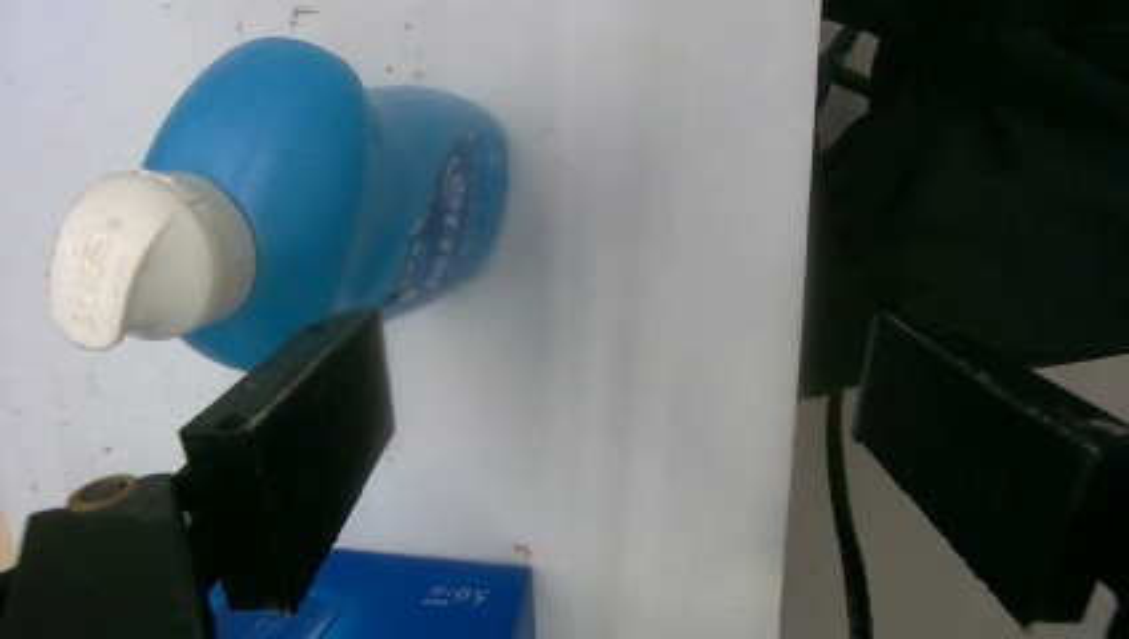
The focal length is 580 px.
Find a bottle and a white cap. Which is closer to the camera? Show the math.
Bottle: pixel (339, 187), depth ≈ 13.4 cm
White cap: pixel (142, 262), depth ≈ 10.4 cm
Depths: 10.4 < 13.4
Closer to the camera: white cap
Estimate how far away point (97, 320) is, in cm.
10.5
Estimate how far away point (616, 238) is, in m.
0.285
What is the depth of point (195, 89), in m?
0.130
